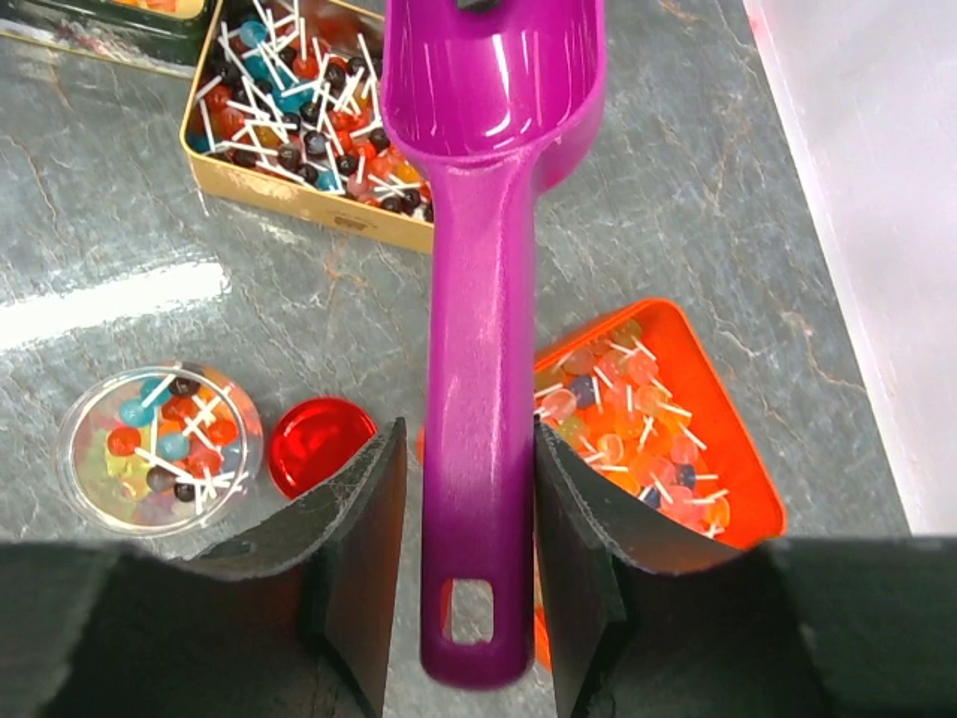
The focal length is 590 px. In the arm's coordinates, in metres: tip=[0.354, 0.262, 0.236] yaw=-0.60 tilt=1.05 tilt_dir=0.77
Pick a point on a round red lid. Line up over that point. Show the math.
Round red lid: at (323, 430)
Where the gripper would land: (468, 442)
Gap right in the image: about -0.016 m
Gap up in the image: about 0.010 m
Image right, in the arm's axes = (cos(yaw), sin(yaw)) = (cos(-0.60), sin(-0.60)) = (0.825, -0.565)
Image up, in the arm's axes = (-sin(yaw), cos(yaw)) = (0.565, 0.825)
Move = gap right * image right + gap up * image up = -0.016 * (0.825, -0.565) + 0.010 * (0.565, 0.825) = (-0.008, 0.017) m
New position = tip + move = (0.354, 0.262) + (-0.008, 0.017) = (0.346, 0.279) m
Distance to move = sqrt((-0.008)^2 + 0.017^2) = 0.019 m
Lined up to begin with (within 0.02 m)? 0.019 < 0.02, so yes
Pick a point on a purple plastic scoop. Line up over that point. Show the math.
Purple plastic scoop: at (494, 93)
Where the gripper would land: (468, 442)
Gap right in the image: about 0.009 m
Gap up in the image: about 0.101 m
Image right, in the arm's axes = (cos(yaw), sin(yaw)) = (cos(-0.60), sin(-0.60)) = (0.825, -0.565)
Image up, in the arm's axes = (-sin(yaw), cos(yaw)) = (0.565, 0.825)
Move = gap right * image right + gap up * image up = 0.009 * (0.825, -0.565) + 0.101 * (0.565, 0.825) = (0.064, 0.078) m
New position = tip + move = (0.354, 0.262) + (0.064, 0.078) = (0.418, 0.340) m
Distance to move = sqrt(0.064^2 + 0.078^2) = 0.101 m
Lined up to begin with (within 0.02 m)? 0.101 >= 0.02, so no
